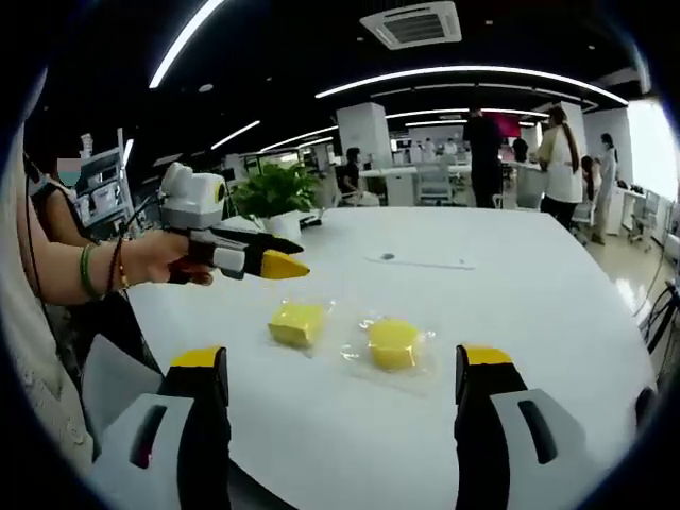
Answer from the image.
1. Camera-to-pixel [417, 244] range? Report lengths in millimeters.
Approximately 673 mm
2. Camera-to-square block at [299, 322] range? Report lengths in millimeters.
Approximately 369 mm
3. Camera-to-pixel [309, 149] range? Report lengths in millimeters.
Approximately 5263 mm
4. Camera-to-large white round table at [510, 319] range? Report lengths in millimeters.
Approximately 307 mm
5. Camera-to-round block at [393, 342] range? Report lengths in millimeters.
Approximately 294 mm
